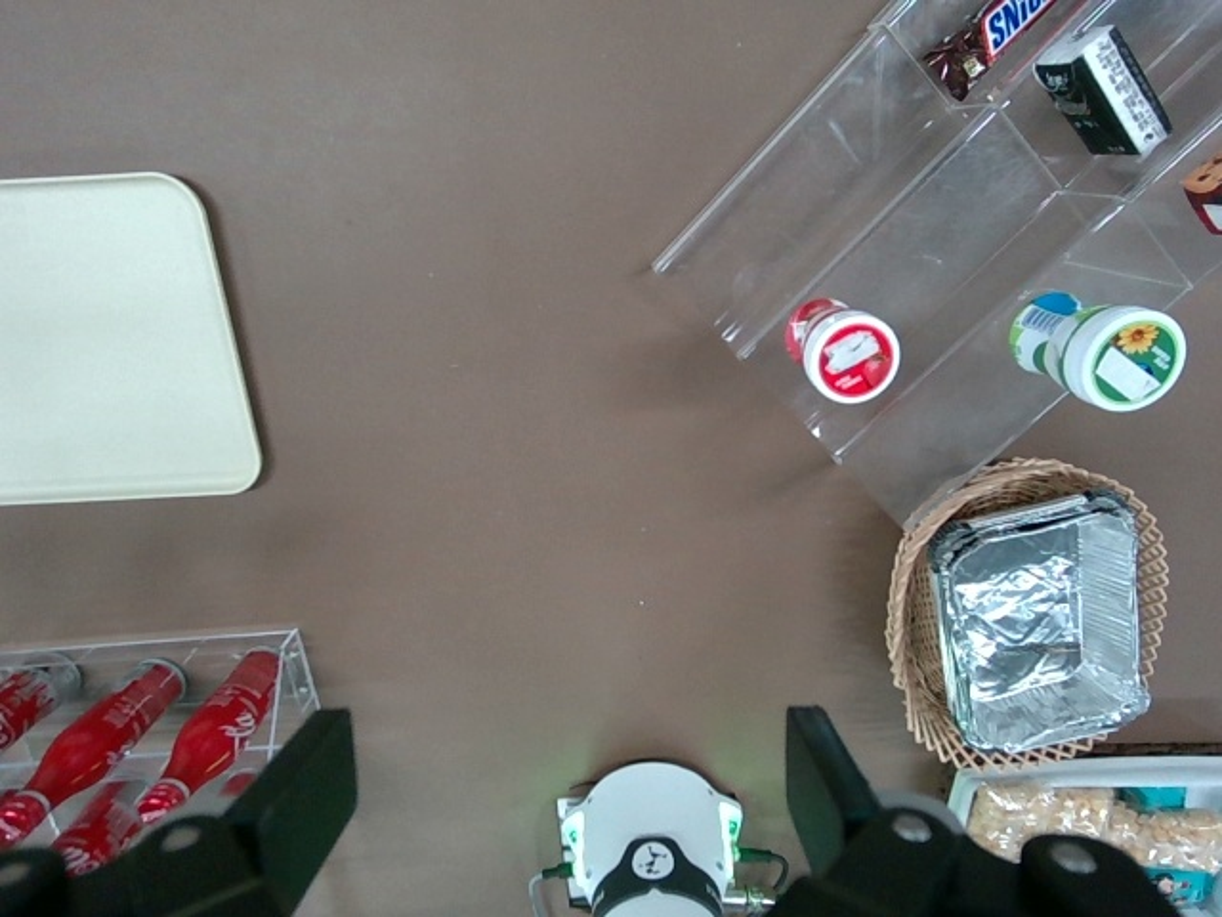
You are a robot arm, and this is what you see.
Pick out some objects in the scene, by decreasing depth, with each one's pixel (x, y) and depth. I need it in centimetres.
wicker basket: [911, 633]; 66.0 cm
silver foil package: [1037, 606]; 60.6 cm
clear plastic shelf: [907, 203]; 57.3 cm
clear plastic bin: [969, 405]; 56.5 cm
clear plastic bin: [860, 142]; 56.0 cm

